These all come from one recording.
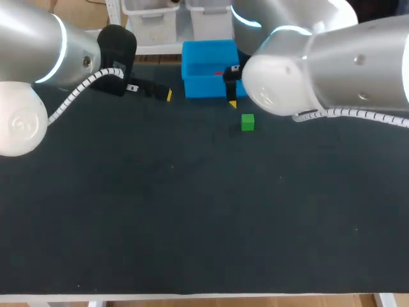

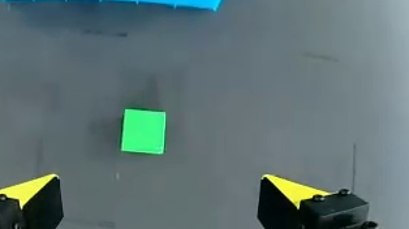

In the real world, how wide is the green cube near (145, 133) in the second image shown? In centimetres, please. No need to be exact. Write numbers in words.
three centimetres

